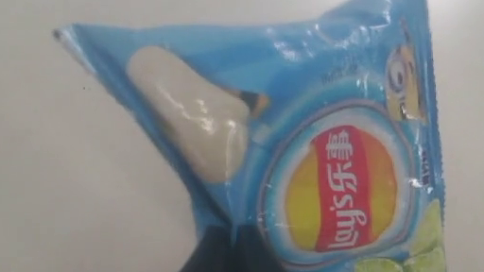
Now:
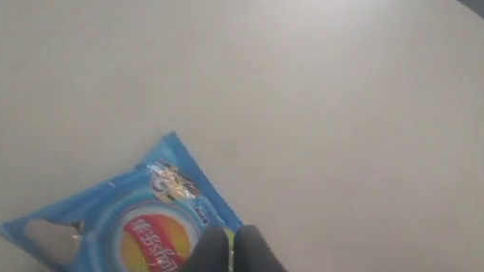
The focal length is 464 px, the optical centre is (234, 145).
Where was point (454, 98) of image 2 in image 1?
out of view
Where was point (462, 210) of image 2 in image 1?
out of view
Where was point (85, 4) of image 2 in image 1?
out of view
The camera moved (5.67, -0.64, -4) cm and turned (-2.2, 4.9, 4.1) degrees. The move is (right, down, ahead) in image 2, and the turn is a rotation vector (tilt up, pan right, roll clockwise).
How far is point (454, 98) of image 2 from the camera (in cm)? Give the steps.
Match in image 1: out of view, so can't triangulate
Estimated depth ≈ 50.7 cm
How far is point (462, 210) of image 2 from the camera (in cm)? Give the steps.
Match in image 1: out of view, so can't triangulate
Estimated depth ≈ 43.4 cm
